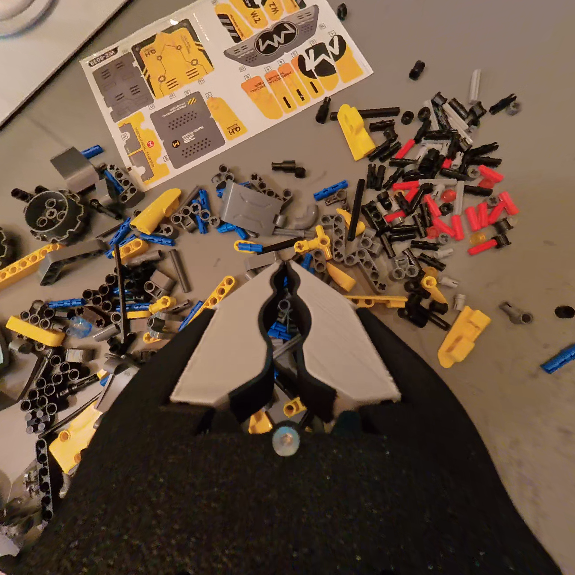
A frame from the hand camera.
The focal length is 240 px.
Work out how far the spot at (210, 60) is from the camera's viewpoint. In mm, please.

Around 185 millimetres.

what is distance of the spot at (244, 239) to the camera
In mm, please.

Around 164 millimetres.

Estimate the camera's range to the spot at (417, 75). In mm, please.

Around 168 millimetres.

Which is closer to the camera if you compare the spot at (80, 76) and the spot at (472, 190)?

The spot at (472, 190).

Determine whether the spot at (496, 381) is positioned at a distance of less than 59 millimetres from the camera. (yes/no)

No.

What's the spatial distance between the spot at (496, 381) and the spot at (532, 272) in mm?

Around 71 millimetres.

